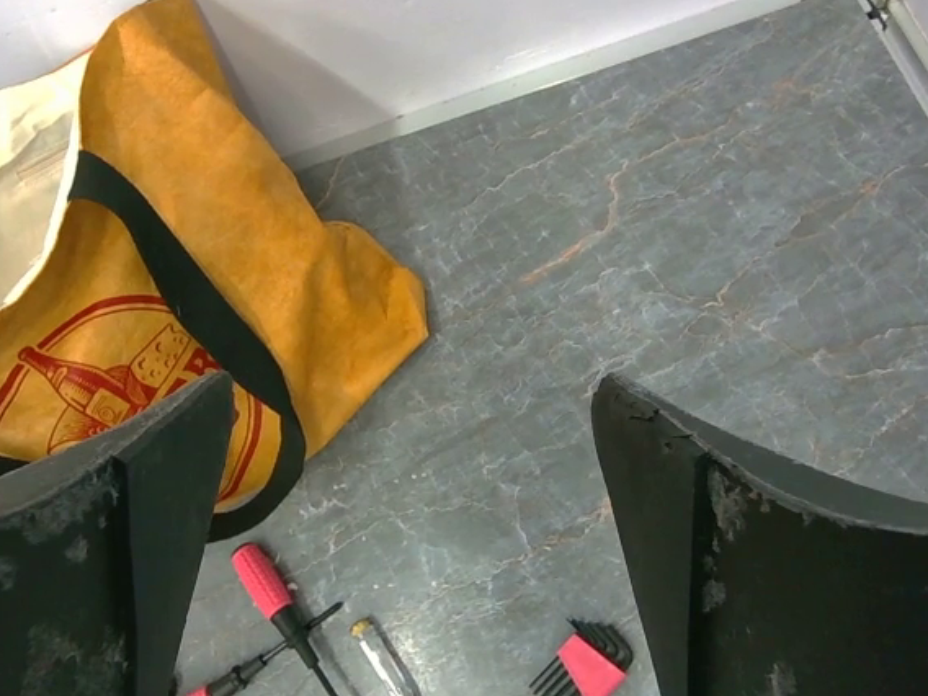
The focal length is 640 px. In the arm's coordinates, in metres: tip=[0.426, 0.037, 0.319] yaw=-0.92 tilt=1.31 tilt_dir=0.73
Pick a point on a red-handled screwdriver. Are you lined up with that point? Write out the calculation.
Red-handled screwdriver: pixel (252, 564)
Spot straight below the gripper: (560, 518)
Offset right in the image: about -0.214 m
Offset up in the image: about -0.023 m
Image right, in the arm's axes = (cos(yaw), sin(yaw)) = (cos(-0.92), sin(-0.92)) = (0.606, -0.796)
Image up, in the arm's axes = (-sin(yaw), cos(yaw)) = (0.796, 0.606)
Move = offset right * image right + offset up * image up = -0.214 * (0.606, -0.796) + (-0.023) * (0.796, 0.606) = (-0.148, 0.156) m
Target = tip + move = (0.426, 0.037) + (-0.148, 0.156) = (0.278, 0.193) m
Length of the move = sqrt((-0.148)^2 + 0.156^2) = 0.215 m
Lined up (within 0.02 m)? 0.215 >= 0.02, so no
